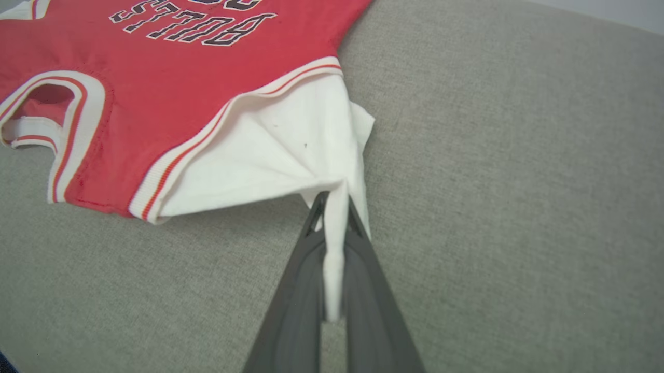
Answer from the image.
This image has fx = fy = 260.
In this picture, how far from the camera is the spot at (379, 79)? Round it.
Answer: 0.20 meters.
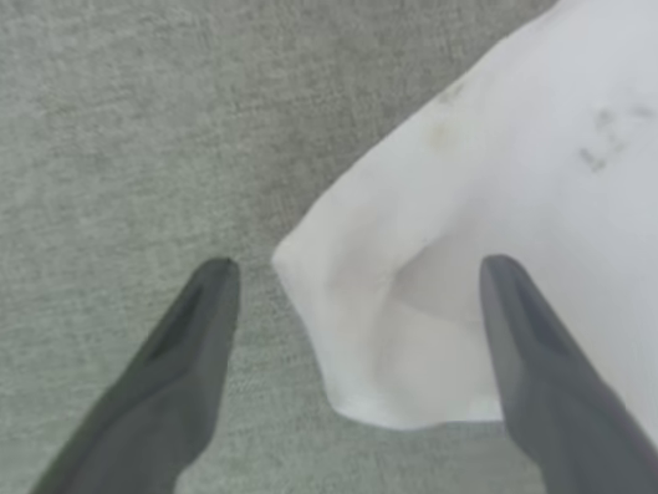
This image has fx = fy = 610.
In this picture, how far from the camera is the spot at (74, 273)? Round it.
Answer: 0.12 meters.
